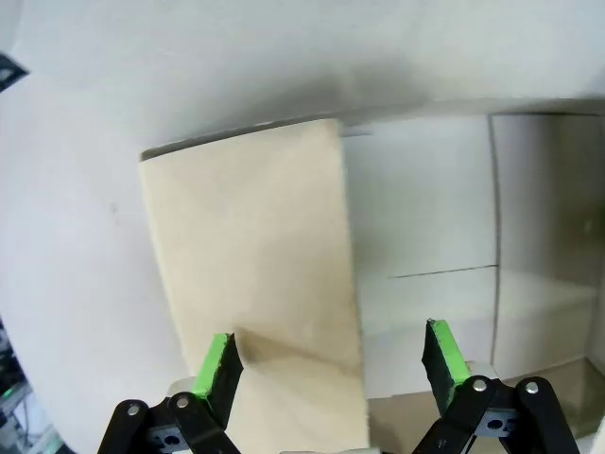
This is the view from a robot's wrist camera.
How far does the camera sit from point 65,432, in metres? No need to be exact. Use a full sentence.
Measured from the camera, point 65,432 is 0.33 metres away.
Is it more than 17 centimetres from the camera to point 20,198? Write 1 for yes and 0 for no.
1
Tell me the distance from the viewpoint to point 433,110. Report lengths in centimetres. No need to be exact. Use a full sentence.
Measured from the camera, point 433,110 is 26 centimetres away.
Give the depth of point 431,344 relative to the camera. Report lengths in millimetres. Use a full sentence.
The estimated depth of point 431,344 from the camera is 127 millimetres.
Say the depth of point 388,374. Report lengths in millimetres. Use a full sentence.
In camera coordinates, point 388,374 has a depth of 309 millimetres.
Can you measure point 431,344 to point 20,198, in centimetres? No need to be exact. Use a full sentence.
The real-world distance between point 431,344 and point 20,198 is approximately 36 centimetres.
